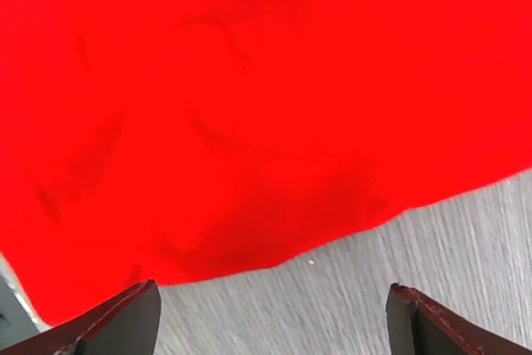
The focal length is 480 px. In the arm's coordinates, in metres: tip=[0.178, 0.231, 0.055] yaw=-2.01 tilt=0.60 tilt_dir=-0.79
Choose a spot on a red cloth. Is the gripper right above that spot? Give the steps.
Red cloth: pixel (174, 115)
Where the gripper would land: (252, 255)
Error right in the image: about -0.026 m
Error up in the image: about 0.053 m
Image right, in the arm's axes = (cos(yaw), sin(yaw)) = (cos(-2.01), sin(-2.01)) = (-0.425, -0.905)
Image up, in the arm's axes = (-sin(yaw), cos(yaw)) = (0.905, -0.425)
Move = error right * image right + error up * image up = -0.026 * (-0.425, -0.905) + 0.053 * (0.905, -0.425) = (0.059, 0.001) m
Goal = tip + move = (0.178, 0.231) + (0.059, 0.001) = (0.237, 0.232) m
Distance to move = sqrt(0.059^2 + 0.001^2) = 0.059 m
Lined up (within 0.02 m)? 0.059 >= 0.02, so no
